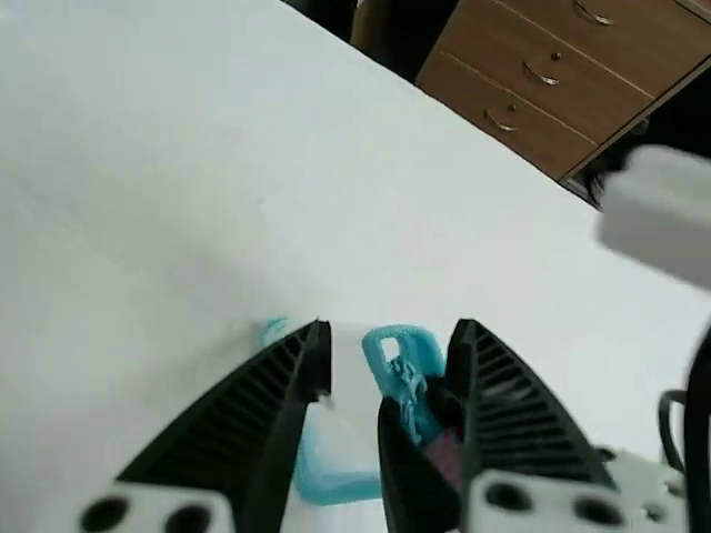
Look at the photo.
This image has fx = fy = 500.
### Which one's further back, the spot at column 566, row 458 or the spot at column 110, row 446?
the spot at column 110, row 446

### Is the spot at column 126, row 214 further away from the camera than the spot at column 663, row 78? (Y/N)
N

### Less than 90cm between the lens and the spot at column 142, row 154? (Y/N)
Y

